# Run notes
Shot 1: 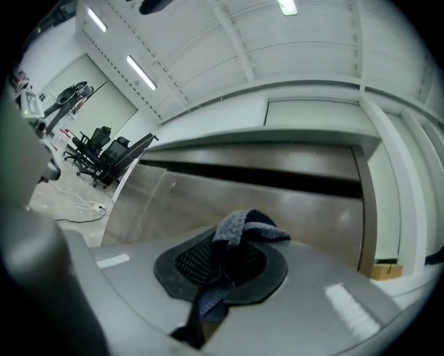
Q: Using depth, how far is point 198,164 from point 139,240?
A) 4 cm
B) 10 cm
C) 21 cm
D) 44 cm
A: C)
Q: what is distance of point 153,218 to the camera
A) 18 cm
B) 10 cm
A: A)
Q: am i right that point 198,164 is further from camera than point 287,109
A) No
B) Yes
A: A)
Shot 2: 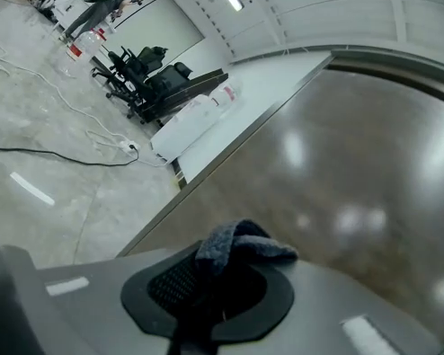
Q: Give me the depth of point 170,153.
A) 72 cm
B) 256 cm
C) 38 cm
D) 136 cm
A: D)
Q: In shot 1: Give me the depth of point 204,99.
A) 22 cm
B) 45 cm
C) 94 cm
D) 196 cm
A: D)
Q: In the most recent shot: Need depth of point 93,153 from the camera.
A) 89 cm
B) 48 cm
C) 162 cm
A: B)
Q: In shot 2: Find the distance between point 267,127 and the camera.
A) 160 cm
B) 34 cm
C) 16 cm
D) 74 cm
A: C)
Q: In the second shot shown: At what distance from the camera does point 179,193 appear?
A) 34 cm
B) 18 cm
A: B)
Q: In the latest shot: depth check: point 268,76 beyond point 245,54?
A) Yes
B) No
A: B)
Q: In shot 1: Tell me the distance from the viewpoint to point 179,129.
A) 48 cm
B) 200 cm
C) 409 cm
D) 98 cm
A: B)
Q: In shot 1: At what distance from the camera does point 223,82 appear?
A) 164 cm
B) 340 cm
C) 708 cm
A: A)
